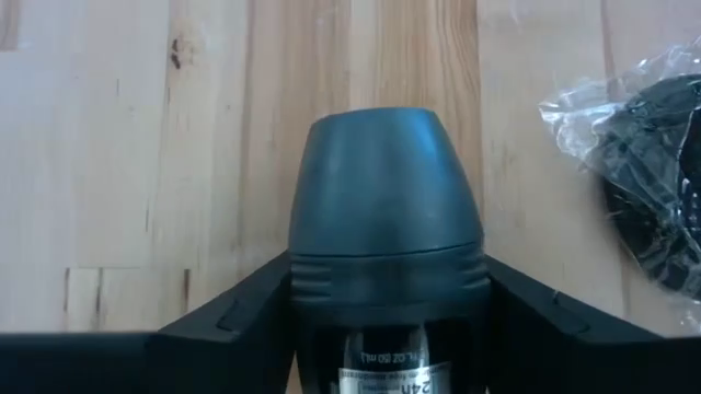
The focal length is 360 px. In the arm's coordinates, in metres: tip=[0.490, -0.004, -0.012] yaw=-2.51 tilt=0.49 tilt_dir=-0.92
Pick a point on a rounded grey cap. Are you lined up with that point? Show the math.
Rounded grey cap: at (383, 187)
Spot straight below the gripper: (385, 262)
Offset right in the picture ≈ -0.003 m
Offset up in the picture ≈ 0.016 m
Picture right, in the arm's axes = (cos(yaw), sin(yaw)) = (cos(-2.51), sin(-2.51)) = (-0.807, -0.590)
Picture up, in the arm's axes = (-sin(yaw), cos(yaw)) = (0.590, -0.807)
Move = offset right × picture right + offset up × picture up = -0.003 × (-0.807, -0.590) + 0.016 × (0.590, -0.807) = (0.012, -0.011) m
Goal = tip + move = (0.490, -0.004) + (0.012, -0.011) = (0.502, -0.015) m
Distance to move = √(0.012² + (-0.011)²) = 0.016 m
Lined up (within 0.02 m)? 0.016 < 0.02, so yes
